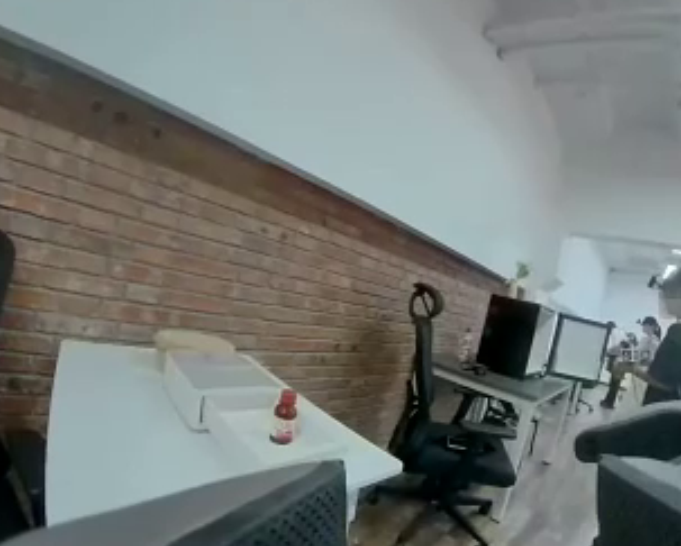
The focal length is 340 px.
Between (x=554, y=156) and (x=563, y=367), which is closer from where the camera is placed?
(x=563, y=367)

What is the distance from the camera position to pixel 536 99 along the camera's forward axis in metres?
2.372

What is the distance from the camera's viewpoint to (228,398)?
712 millimetres

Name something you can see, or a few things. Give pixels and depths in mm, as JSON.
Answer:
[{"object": "bottle", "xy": [284, 416], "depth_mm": 657}]

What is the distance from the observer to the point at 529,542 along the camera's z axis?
1225mm

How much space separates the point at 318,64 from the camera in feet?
3.922

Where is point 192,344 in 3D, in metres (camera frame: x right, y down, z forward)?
(-0.411, 0.188, 0.959)

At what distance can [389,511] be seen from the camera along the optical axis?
151.8 cm

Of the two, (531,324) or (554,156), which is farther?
(554,156)

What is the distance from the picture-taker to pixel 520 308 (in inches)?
71.69

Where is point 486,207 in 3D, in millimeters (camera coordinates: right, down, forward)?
(943, -453, 2096)

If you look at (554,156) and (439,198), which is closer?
(439,198)

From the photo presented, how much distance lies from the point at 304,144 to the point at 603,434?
1249 mm

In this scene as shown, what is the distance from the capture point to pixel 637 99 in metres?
2.046

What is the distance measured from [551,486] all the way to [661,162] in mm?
3186

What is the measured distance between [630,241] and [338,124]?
116.36 inches

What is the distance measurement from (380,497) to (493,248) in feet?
5.824

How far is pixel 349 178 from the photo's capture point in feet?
4.531
